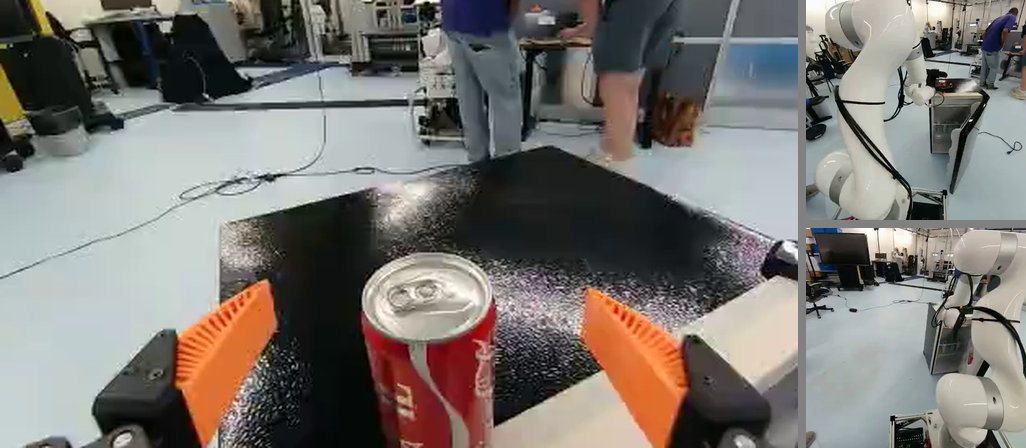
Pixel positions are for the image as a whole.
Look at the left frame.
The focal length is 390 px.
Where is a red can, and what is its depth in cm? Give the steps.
Position in the image: (433, 400)
Edges: (372, 371), (492, 371)
Size in pixels = 492 - 372 = 120 px
True size ~ 4.9 cm
Depth = focal length * true size / size in pixels = 390 * 4.9 / 120 = 15.9 cm
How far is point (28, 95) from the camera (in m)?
3.351
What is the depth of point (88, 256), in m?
1.865
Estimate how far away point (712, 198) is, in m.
2.149
